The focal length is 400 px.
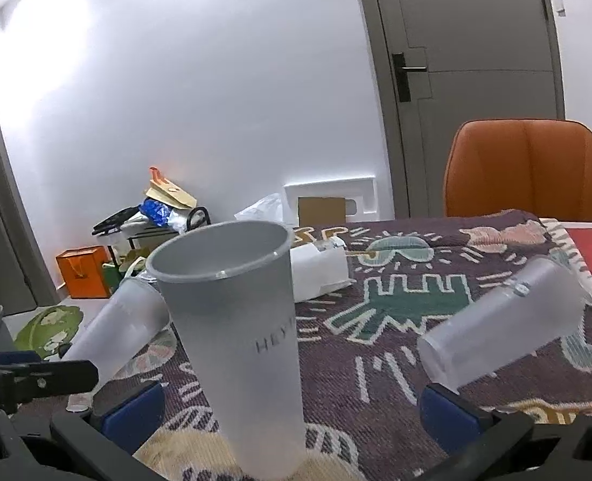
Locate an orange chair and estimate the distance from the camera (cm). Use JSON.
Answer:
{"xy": [535, 169], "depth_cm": 83.4}

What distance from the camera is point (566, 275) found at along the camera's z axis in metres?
0.31

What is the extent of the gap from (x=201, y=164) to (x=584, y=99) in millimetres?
1868

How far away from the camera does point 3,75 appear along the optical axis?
214.1 cm

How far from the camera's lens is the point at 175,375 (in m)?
0.41

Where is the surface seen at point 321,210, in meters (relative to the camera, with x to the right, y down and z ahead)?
(0.126, -0.146, 1.966)

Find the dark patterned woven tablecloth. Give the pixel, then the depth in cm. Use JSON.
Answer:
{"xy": [391, 380], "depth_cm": 34.8}

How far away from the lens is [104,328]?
426 mm

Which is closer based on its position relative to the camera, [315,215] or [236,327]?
[236,327]

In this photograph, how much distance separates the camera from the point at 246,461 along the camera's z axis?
0.859 ft

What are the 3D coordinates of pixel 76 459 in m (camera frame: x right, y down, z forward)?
(-0.045, 0.043, 0.063)

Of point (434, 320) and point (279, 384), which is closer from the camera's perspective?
point (279, 384)

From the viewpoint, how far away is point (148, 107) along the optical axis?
203.5 centimetres

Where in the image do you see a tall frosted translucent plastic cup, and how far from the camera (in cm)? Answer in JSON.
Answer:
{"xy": [242, 347], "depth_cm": 21.1}

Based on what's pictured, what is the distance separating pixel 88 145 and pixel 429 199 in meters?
1.97

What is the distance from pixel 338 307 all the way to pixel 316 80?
1.55m

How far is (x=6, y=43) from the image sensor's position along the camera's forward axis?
2075mm

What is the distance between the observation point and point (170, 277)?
0.630 ft

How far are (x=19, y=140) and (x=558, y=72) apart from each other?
322.7cm

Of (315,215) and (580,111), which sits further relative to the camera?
(315,215)
